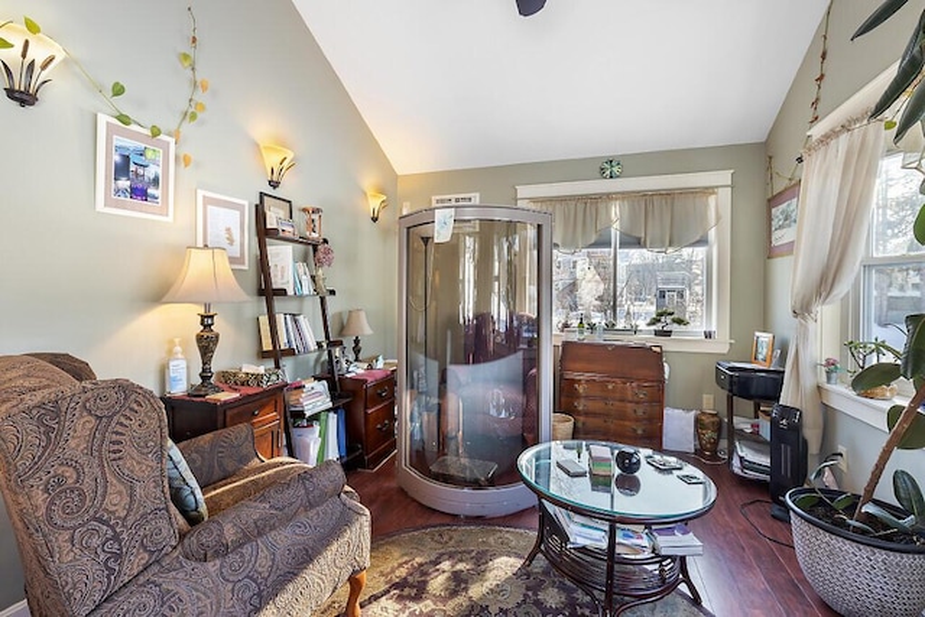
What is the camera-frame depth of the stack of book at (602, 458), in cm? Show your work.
Edges: (600, 444), (600, 476)
True span across the view ≈ 14.5 cm
Span in pixels = 476 − 444 = 32 px
Focal length ≈ 420 px
Depth = focal length × true span / span in pixels = 420 × 14.5 / 32 = 190.3 cm
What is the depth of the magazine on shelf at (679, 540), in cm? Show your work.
Edges: (652, 543), (702, 543)
True span across the view ≈ 19.8 cm
Span in pixels = 702 − 652 = 50 px
Depth = focal length × true span / span in pixels = 420 × 19.8 / 50 = 166.3 cm
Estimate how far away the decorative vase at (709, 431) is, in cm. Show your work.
Edges: (708, 410), (708, 460)
True span across the view ≈ 39.9 cm
Span in pixels = 460 − 410 = 50 px
Depth = focal length × true span / span in pixels = 420 × 39.9 / 50 = 335.2 cm
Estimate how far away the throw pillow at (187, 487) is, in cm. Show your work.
Edges: (167, 439), (207, 518)
True span across the view ≈ 25.2 cm
Span in pixels = √((207 − 167)² + (518 − 439)²) = 89 px
Depth = focal length × true span / span in pixels = 420 × 25.2 / 89 = 118.9 cm
